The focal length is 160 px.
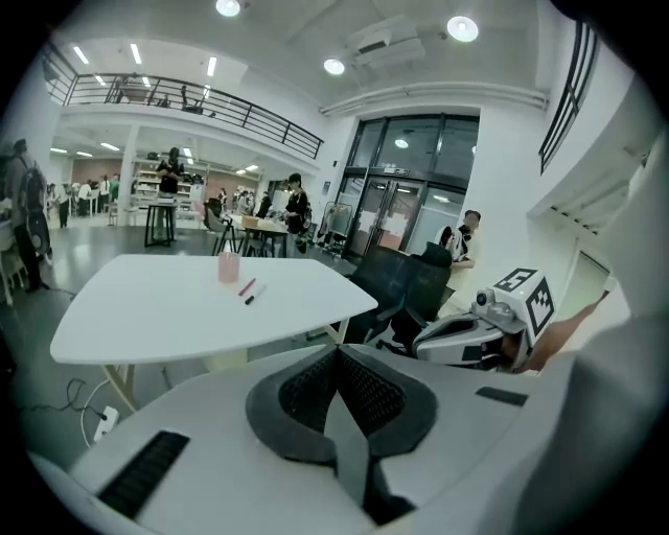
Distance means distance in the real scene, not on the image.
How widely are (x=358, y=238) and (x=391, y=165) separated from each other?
2.215m

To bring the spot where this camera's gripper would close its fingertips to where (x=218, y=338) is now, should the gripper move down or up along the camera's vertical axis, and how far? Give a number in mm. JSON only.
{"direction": "down", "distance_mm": 120}

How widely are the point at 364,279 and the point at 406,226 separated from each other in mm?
2775

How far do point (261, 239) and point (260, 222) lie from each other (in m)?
0.536

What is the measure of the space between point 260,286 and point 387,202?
3.919 metres

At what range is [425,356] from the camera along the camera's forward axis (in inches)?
6.06

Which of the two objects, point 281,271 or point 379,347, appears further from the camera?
point 379,347

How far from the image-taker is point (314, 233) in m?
5.093

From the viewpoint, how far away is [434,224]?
3.079 m

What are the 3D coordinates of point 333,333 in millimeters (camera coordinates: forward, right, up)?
(927, -5, -412)

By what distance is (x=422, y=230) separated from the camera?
3.247 meters

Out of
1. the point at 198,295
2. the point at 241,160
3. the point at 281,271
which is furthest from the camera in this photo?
the point at 241,160

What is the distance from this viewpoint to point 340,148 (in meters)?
4.317

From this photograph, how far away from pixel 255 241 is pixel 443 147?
4.504 meters

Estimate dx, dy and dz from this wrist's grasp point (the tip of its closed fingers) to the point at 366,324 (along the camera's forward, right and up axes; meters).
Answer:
(0.778, 0.177, -0.286)

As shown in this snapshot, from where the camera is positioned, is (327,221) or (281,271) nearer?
(281,271)

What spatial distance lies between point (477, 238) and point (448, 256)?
1904mm

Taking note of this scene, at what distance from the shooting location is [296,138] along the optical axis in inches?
163.87

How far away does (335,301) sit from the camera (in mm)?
671

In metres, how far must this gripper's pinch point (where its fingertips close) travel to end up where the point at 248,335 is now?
0.363

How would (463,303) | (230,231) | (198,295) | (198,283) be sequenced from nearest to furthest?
(198,295) → (198,283) → (230,231) → (463,303)

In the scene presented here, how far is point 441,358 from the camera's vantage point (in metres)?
0.145

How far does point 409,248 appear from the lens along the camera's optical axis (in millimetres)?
3459

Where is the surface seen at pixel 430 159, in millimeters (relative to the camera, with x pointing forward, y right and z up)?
(2996, 2265, 2565)

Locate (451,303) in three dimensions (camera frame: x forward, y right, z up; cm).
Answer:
(256.7, 220.2, -69.7)

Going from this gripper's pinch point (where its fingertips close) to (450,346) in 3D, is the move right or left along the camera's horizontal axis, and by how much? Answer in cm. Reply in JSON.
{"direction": "right", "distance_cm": 12.0}

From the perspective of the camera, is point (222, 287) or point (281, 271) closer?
point (222, 287)
